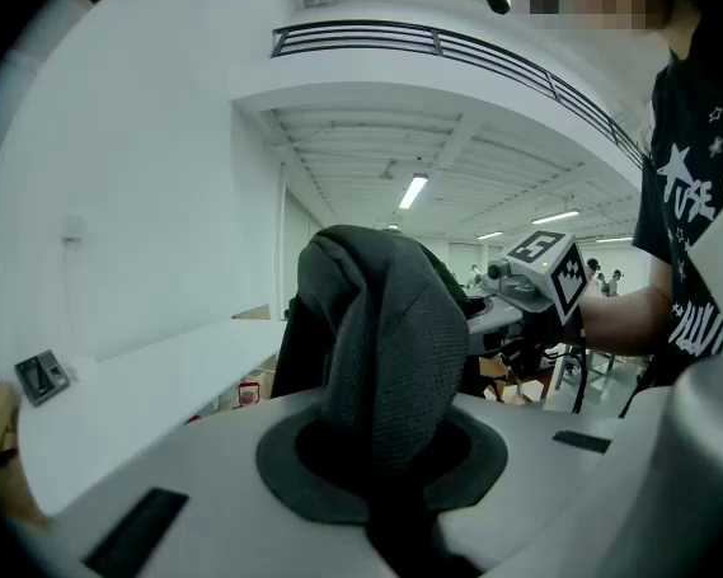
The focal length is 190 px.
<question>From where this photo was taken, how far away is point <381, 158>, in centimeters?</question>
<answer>237 centimeters.</answer>
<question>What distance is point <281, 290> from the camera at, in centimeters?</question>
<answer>232 centimeters.</answer>
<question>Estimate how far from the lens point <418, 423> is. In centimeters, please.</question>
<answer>6 centimeters.</answer>
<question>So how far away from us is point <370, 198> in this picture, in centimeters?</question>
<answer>388 centimeters.</answer>
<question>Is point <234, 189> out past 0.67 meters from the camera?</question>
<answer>Yes.</answer>
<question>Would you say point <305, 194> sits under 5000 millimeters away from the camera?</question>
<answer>Yes.</answer>
